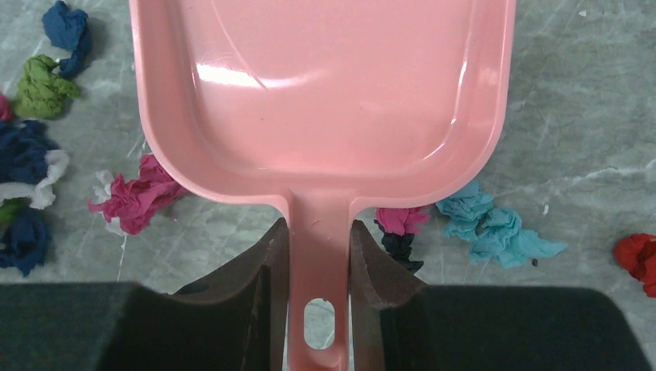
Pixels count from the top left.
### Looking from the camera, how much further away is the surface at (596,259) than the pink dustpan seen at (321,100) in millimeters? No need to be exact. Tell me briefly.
Estimated 106 mm.

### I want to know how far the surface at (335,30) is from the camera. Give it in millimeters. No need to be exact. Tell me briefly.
140 mm or so.

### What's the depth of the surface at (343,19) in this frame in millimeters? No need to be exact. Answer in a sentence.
The surface at (343,19) sits about 139 mm away.

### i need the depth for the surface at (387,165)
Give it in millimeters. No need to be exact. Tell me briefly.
Estimated at 151 mm.

